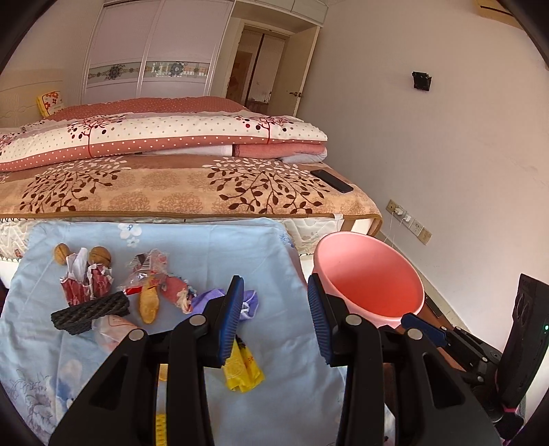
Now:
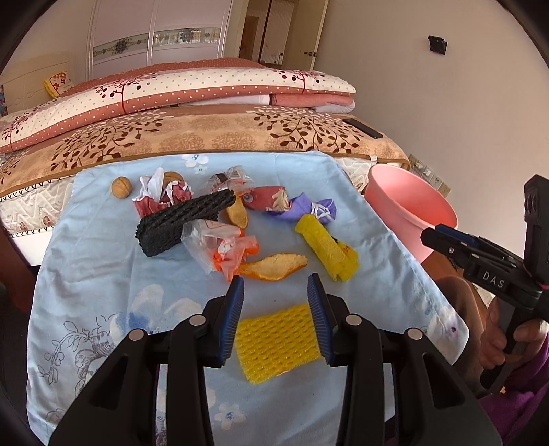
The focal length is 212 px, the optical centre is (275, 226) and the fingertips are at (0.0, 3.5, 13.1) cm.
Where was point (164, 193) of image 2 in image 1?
[86, 275]
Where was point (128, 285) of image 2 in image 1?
[58, 354]
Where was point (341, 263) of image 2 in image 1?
[235, 379]
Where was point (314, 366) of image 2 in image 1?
out of view
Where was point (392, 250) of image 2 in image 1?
[319, 353]
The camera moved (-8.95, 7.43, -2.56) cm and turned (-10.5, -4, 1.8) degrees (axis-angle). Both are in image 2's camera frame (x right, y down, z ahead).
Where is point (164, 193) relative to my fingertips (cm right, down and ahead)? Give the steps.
Match in image 1: (86, 275)
Lens distortion: too large to triangulate
Estimated depth ≈ 23.8 cm
Right of the camera ≈ -14.0 cm
Down from the camera ≈ -4.2 cm
Offset = (right, down, depth) - fingertips = (-14.0, -4.2, 23.8) - (0.0, 3.5, 13.1) = (-14.0, -7.7, 10.7) cm
Between the fingers? no
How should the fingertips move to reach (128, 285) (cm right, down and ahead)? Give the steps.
Match in image 1: (58, 354)
Lens distortion: too large to triangulate
Estimated depth ≈ 17.3 cm
Right of the camera ≈ -15.1 cm
Down from the camera ≈ 6.0 cm
Offset = (right, down, depth) - fingertips = (-15.1, 6.0, 17.3) - (0.0, 3.5, 13.1) = (-15.1, 2.5, 4.2) cm
Between the fingers? no
